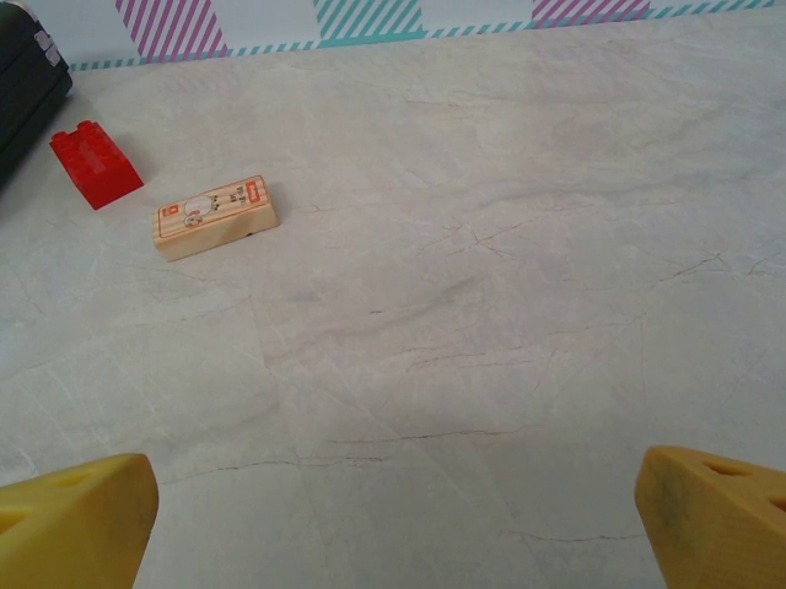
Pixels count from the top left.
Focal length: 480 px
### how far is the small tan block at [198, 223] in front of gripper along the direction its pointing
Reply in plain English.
About 16.0 cm along the axis.

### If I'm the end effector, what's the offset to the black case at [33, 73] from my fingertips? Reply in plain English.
Should be 25.5 cm to the left, 6.5 cm up and 30.7 cm forward.

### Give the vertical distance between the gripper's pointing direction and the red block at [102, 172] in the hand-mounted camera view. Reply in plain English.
Around 1.5 cm up, I think.

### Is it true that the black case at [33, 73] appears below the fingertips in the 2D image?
No.

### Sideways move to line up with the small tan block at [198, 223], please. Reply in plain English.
Around 9.5 cm to the left.

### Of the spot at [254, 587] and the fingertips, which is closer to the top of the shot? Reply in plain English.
The fingertips are closer to the top edge than the spot at [254, 587].

